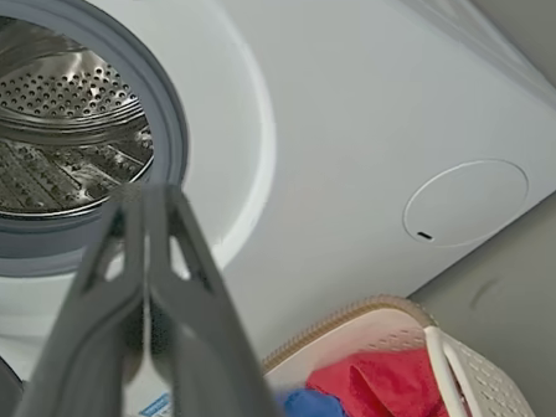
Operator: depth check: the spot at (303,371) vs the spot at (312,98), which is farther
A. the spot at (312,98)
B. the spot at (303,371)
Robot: B. the spot at (303,371)
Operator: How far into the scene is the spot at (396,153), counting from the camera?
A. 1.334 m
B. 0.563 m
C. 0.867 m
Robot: B. 0.563 m
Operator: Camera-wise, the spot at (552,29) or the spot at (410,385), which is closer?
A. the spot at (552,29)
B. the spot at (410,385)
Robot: B. the spot at (410,385)
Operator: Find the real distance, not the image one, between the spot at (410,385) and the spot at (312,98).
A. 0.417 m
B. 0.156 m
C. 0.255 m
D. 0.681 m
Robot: C. 0.255 m
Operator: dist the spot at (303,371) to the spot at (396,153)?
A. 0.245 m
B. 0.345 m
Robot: A. 0.245 m
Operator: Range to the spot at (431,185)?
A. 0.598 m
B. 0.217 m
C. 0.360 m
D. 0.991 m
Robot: A. 0.598 m
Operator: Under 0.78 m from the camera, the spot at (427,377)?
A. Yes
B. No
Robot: A. Yes
